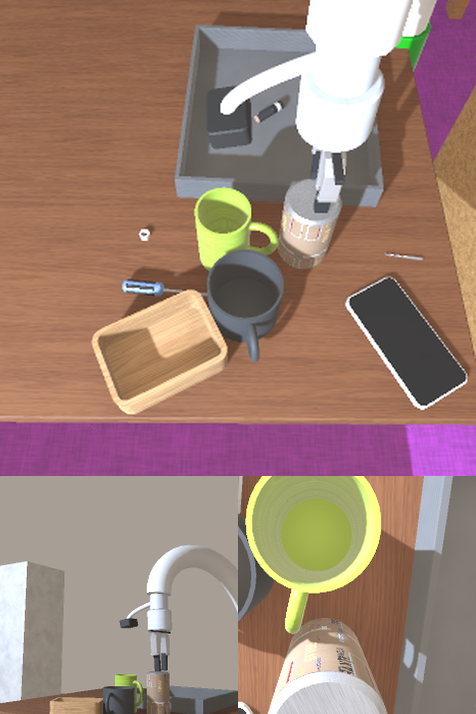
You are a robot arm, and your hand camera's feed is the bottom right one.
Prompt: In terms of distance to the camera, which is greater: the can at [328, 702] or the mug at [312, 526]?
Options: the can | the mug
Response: the mug

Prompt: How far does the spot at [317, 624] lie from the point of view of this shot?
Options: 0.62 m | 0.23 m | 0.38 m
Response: 0.23 m

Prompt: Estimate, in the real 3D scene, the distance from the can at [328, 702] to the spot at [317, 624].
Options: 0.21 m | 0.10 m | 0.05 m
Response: 0.10 m

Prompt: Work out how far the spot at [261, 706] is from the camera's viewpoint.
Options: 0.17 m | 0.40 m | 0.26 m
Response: 0.26 m

